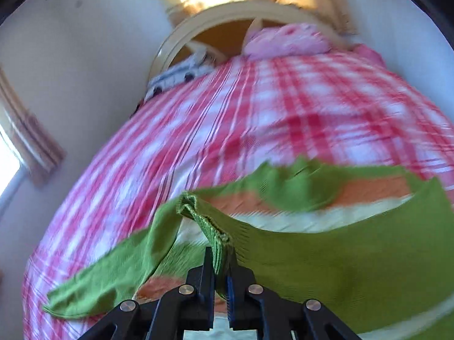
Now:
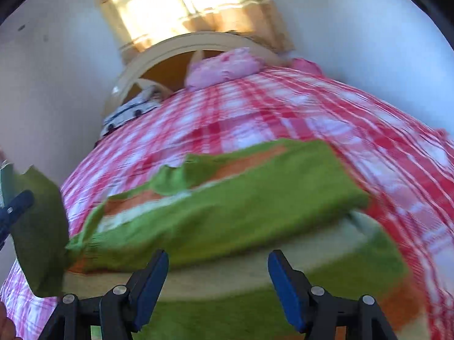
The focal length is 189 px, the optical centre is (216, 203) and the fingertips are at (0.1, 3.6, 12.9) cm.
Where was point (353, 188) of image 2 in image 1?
out of view
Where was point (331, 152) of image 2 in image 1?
[444, 199]
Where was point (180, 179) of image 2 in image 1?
[301, 194]
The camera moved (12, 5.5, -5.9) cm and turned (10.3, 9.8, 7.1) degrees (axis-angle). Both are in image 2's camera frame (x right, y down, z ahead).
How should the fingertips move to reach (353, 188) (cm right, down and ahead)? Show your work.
Match in image 1: out of view, so can't triangulate
Depth by eye: about 15.4 cm
Right of the camera: about 13.8 cm
Down from the camera: about -1.5 cm
From the fingertips = (right, down, depth) - fingertips = (13.8, -1.5, 15.4) - (0.1, 3.6, 12.9) = (13.7, -5.1, 2.5) cm
Between the fingers? no
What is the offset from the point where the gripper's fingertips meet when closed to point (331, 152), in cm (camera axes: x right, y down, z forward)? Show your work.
Match in image 1: (444, 199)
Lens distortion: too large to triangulate
Depth by eye: about 21.4 cm
Right of the camera: about 15.4 cm
Down from the camera: about -7.0 cm
From the fingertips = (right, down, depth) - fingertips = (15.4, -7.0, 21.4) - (0.1, 3.6, 12.9) = (15.3, -10.6, 8.5) cm
Between the fingers? no
